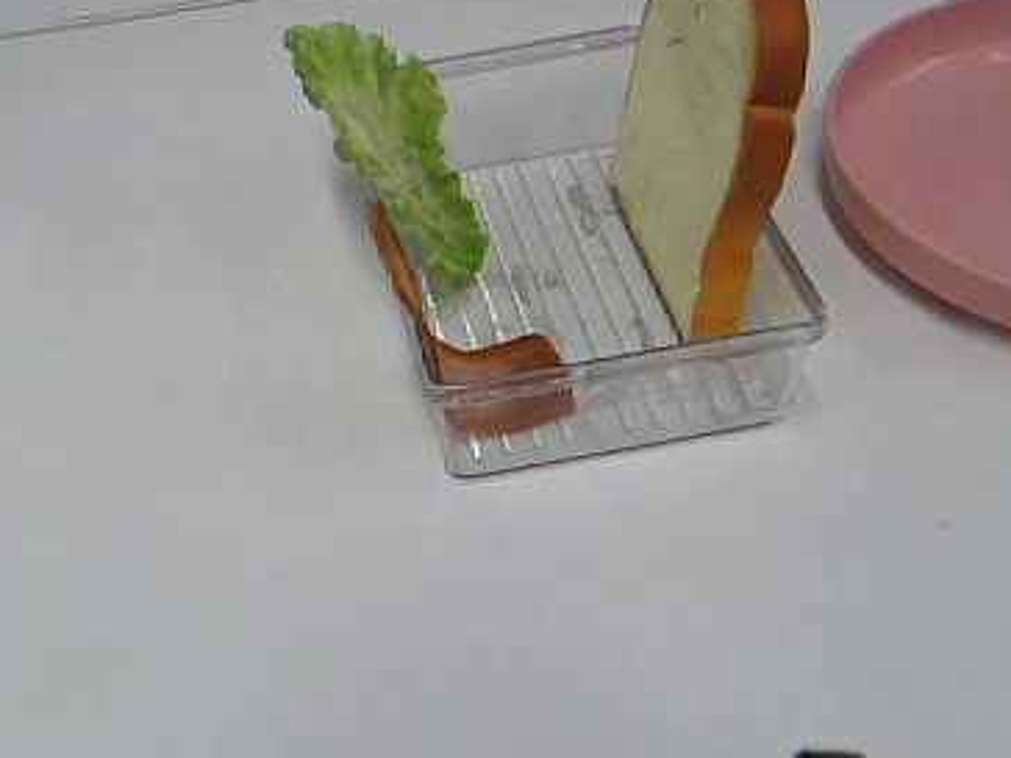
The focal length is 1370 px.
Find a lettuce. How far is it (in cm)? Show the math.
Location: (393, 142)
Edge pixels: (336, 23), (479, 274)
Size in pixels = sqrt((479 - 336)**2 + (274 - 23)**2) = 289 px
Real size ~ 11.2 cm
Depth = focal length * real size / size in pixels = 1370 * 11.2 / 289 = 53.1 cm
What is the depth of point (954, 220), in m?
0.538
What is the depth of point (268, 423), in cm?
49.9
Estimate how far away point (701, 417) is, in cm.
47.4
